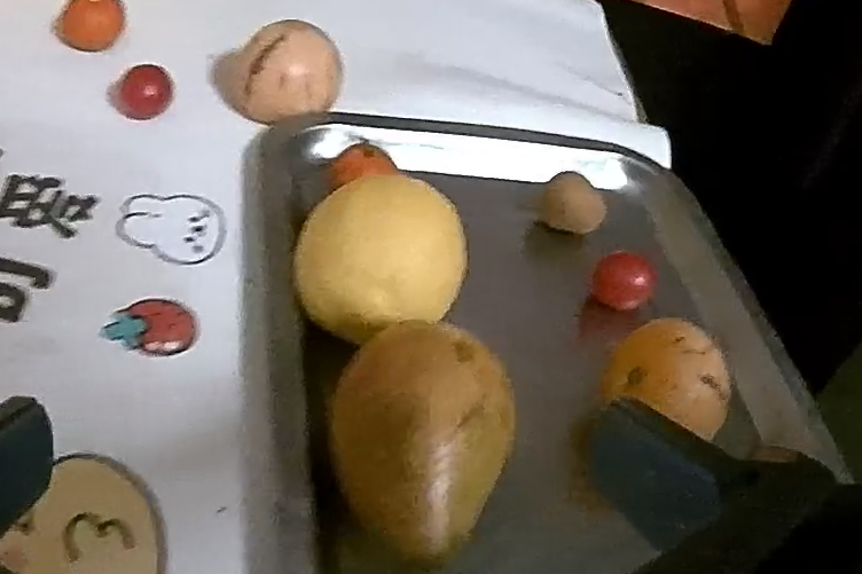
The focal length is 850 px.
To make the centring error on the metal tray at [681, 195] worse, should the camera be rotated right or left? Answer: Left.
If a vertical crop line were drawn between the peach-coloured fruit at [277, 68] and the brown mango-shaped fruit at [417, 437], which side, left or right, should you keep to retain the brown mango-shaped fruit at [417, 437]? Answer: Right.
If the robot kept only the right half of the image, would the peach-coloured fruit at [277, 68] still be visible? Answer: No.
